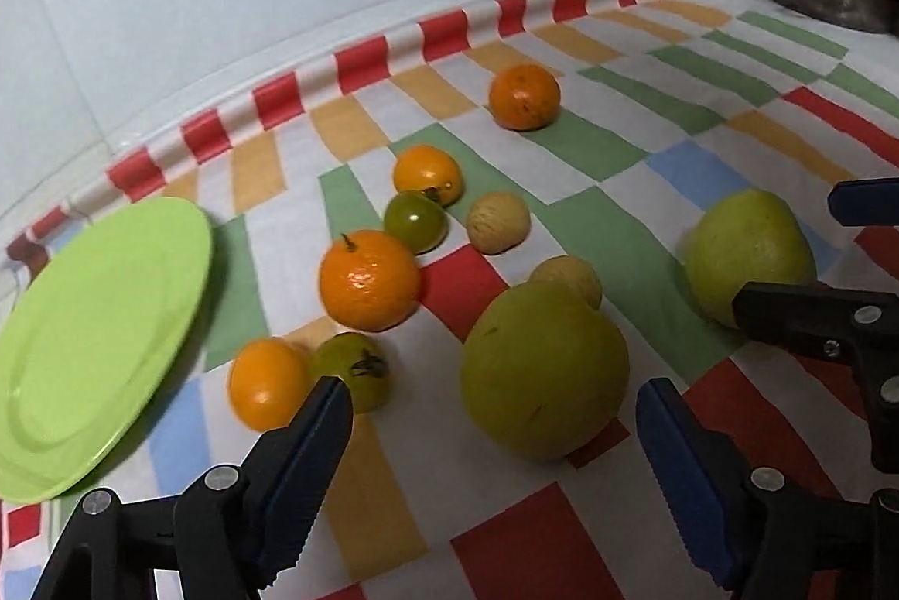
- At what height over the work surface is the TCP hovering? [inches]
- approx. 1.1 in
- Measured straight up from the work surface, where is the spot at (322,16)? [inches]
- approx. 2.6 in
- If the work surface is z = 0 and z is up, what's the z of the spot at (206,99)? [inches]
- approx. 1.7 in
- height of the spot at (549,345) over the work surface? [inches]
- approx. 1.8 in
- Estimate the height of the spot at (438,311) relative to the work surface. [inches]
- approx. 0.0 in
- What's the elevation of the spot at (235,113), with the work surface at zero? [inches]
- approx. 1.1 in
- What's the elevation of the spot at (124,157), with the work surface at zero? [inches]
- approx. 1.6 in
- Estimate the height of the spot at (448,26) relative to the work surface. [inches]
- approx. 1.1 in
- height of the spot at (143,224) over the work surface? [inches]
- approx. 0.6 in
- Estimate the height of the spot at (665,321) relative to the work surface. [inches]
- approx. 0.0 in
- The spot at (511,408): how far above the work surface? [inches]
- approx. 1.4 in
